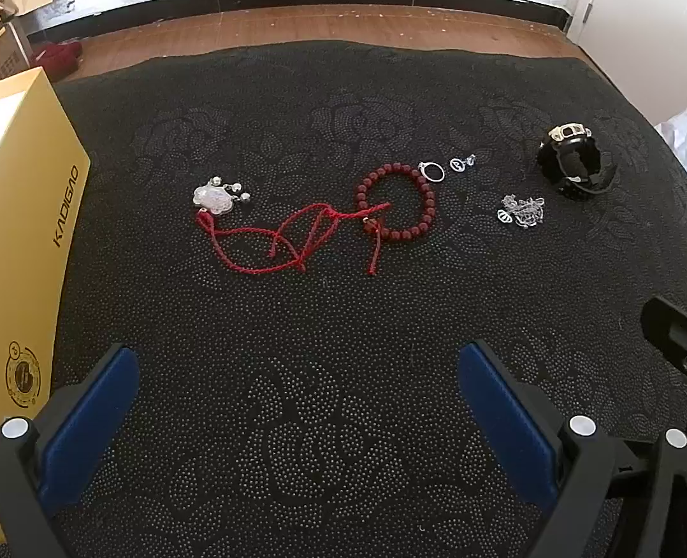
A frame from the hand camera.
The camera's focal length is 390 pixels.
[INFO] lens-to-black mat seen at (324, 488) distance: 19.5 centimetres
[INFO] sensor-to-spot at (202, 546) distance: 17.1 centimetres
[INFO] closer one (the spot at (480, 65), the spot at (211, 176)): the spot at (211, 176)
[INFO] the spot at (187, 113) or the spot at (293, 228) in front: the spot at (293, 228)
